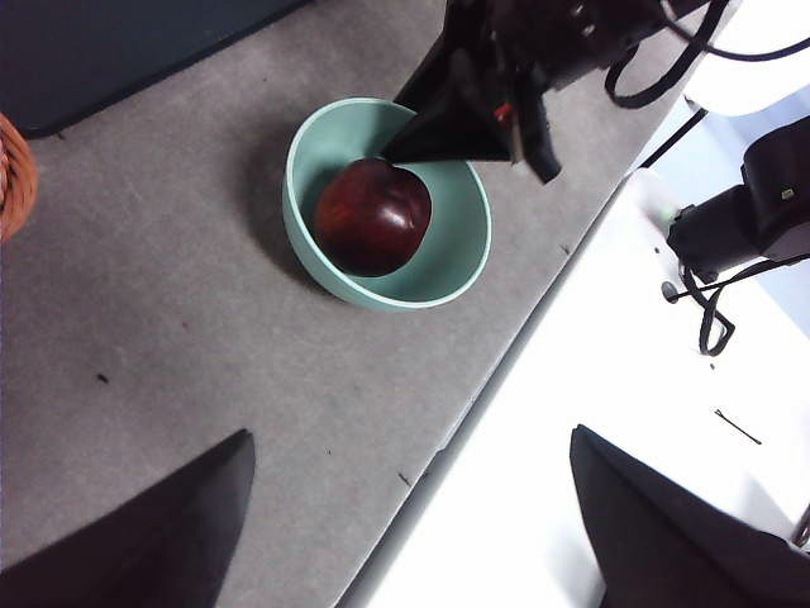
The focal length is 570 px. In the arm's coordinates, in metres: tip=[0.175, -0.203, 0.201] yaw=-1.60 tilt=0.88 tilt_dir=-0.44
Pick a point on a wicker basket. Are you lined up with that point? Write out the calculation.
Wicker basket: pixel (18, 167)
Spot straight below the gripper: (252, 511)
Error right in the image ~ -0.112 m
Error up in the image ~ 0.110 m
Image right, in the arm's axes = (cos(yaw), sin(yaw)) = (cos(-1.60), sin(-1.60)) = (-0.029, -1.000)
Image up, in the arm's axes = (-sin(yaw), cos(yaw)) = (1.000, -0.029)
Move = error right * image right + error up * image up = -0.112 * (-0.029, -1.000) + 0.110 * (1.000, -0.029) = (0.113, 0.109) m
Target = tip + move = (0.175, -0.203) + (0.113, 0.109) = (0.288, -0.094) m
Length of the move = sqrt(0.113**2 + 0.109**2) = 0.157 m
Lined up (within 0.02 m)? 0.157 >= 0.02, so no
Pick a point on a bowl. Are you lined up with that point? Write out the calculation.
Bowl: pixel (349, 129)
Spot straight below the gripper: (252, 511)
Error right in the image ~ 0.022 m
Error up in the image ~ 0.203 m
Image right, in the arm's axes = (cos(yaw), sin(yaw)) = (cos(-1.60), sin(-1.60)) = (-0.029, -1.000)
Image up, in the arm's axes = (-sin(yaw), cos(yaw)) = (1.000, -0.029)
Move = error right * image right + error up * image up = 0.022 * (-0.029, -1.000) + 0.203 * (1.000, -0.029) = (0.202, -0.028) m
Target = tip + move = (0.175, -0.203) + (0.202, -0.028) = (0.377, -0.231) m
Length of the move = sqrt(0.202**2 + (-0.028)**2) = 0.204 m
Lined up (within 0.02 m)? 0.204 >= 0.02, so no
